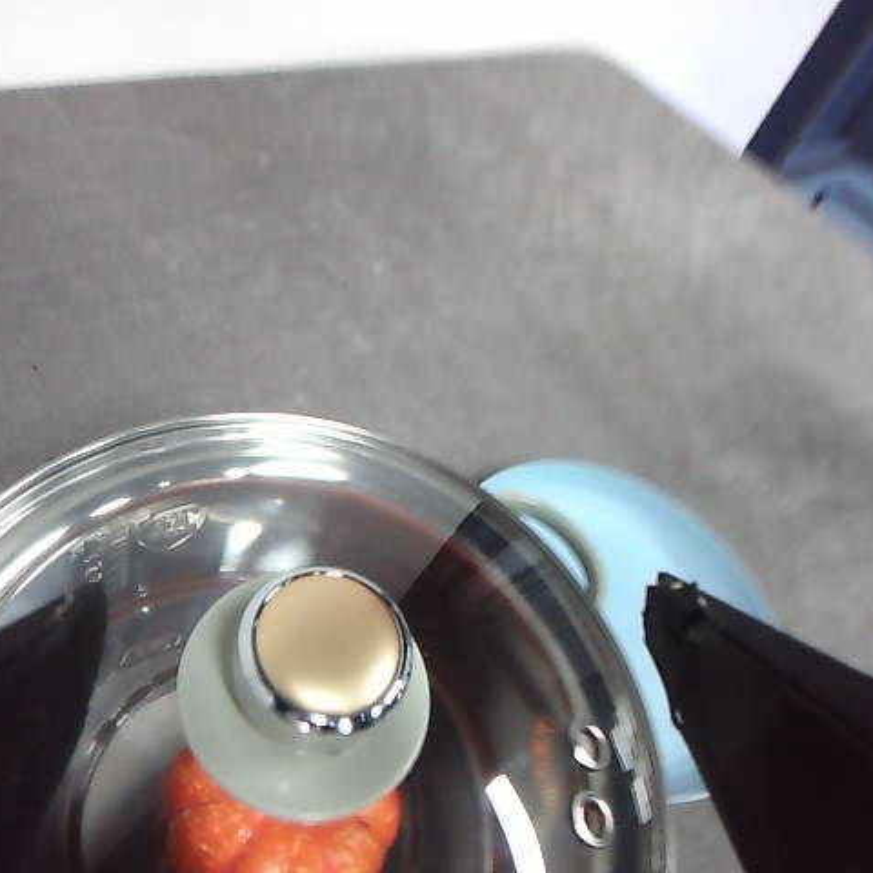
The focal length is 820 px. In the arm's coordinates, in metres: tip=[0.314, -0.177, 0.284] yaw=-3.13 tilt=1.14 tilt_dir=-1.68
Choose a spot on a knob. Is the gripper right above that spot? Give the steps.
Knob: at (324, 644)
Going straight down, the gripper lands at: (280, 828)
Offset right in the image ~ 0.005 m
Offset up in the image ~ 0.037 m
Image right, in the arm's axes = (cos(yaw), sin(yaw)) = (cos(-3.13), sin(-3.13)) = (-1.000, -0.012)
Image up, in the arm's axes = (-sin(yaw), cos(yaw)) = (0.012, -1.000)
Move = offset right * image right + offset up * image up = 0.005 * (-1.000, -0.012) + 0.037 * (0.012, -1.000) = (-0.005, -0.037) m
New position = tip + move = (0.314, -0.177) + (-0.005, -0.037) = (0.309, -0.214) m
Length of the move = sqrt((-0.005)**2 + (-0.037)**2) = 0.037 m
Lined up (within 0.02 m)? 0.037 >= 0.02, so no
